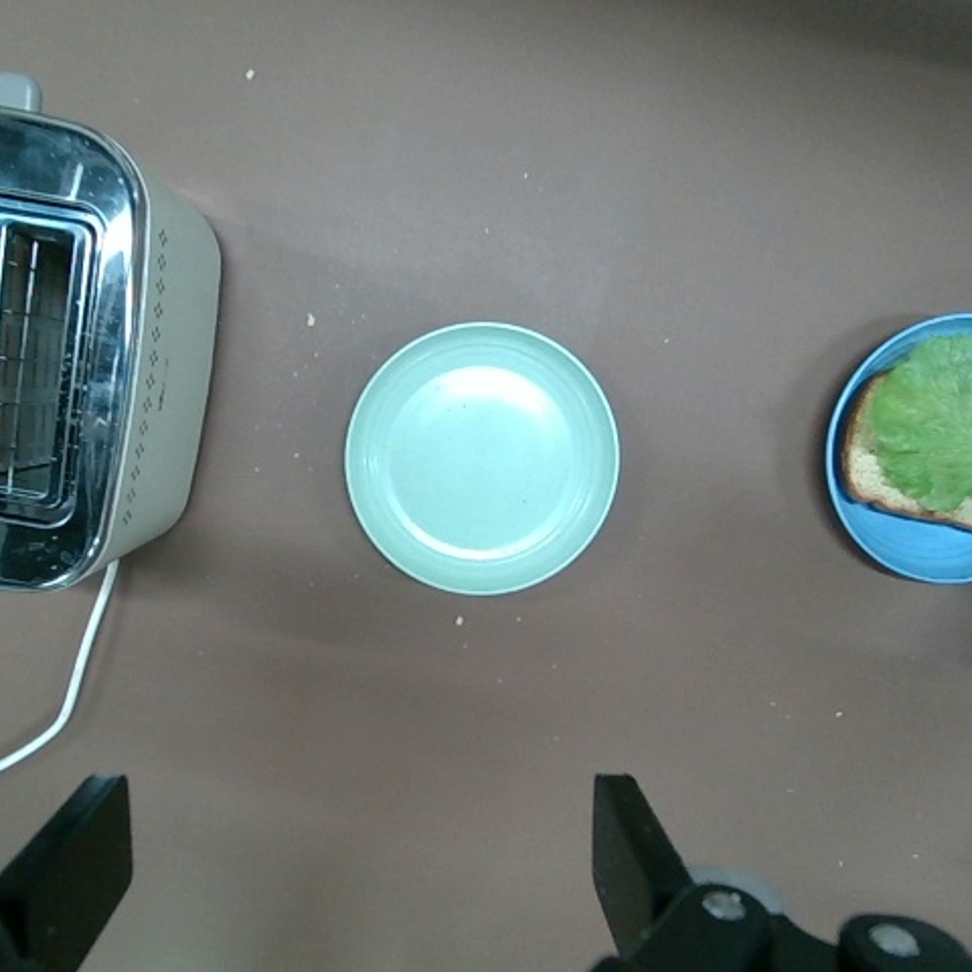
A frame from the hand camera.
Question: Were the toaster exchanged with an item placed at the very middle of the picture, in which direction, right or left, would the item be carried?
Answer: left

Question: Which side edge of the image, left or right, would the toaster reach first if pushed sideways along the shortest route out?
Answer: left

